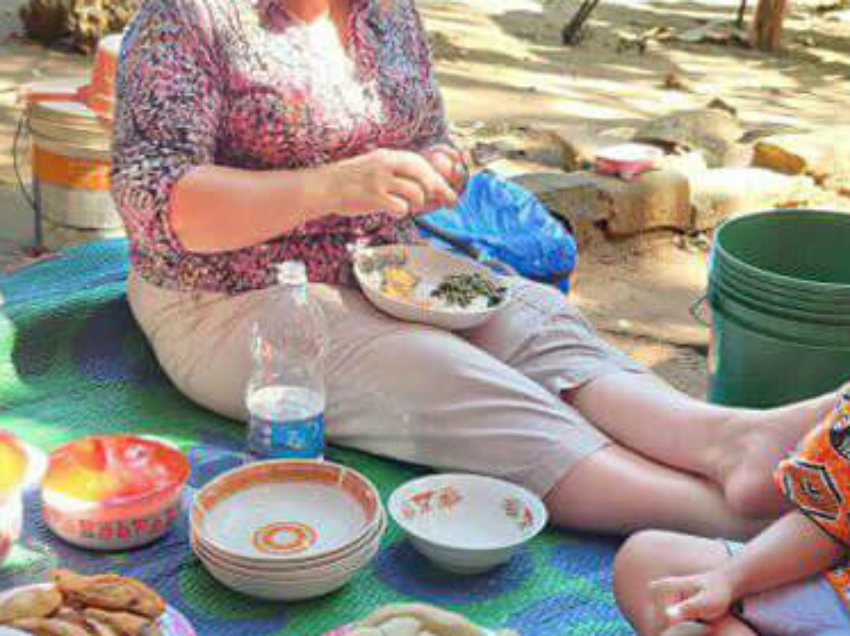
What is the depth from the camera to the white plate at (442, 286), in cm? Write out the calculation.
Edge pixels: (350, 264), (509, 304)
True size across the view ≈ 35.6 cm
Size in pixels = √((509 − 350)² + (304 − 264)²) = 164 px
Focal length ≈ 1490 px
Depth = focal length × true size ÷ size in pixels = 1490 × 35.6 ÷ 164 = 323.4 cm
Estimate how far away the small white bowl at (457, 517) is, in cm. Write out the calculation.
Edge pixels: (388, 517), (547, 517)
True size across the view ≈ 30.4 cm
Size in pixels = 547 − 388 = 159 px
Depth = focal length × true size ÷ size in pixels = 1490 × 30.4 ÷ 159 = 284.9 cm
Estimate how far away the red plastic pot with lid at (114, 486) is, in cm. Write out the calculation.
Edge pixels: (38, 493), (186, 493)
True size across the view ≈ 27.9 cm
Size in pixels = 186 − 38 = 148 px
Depth = focal length × true size ÷ size in pixels = 1490 × 27.9 ÷ 148 = 280.9 cm
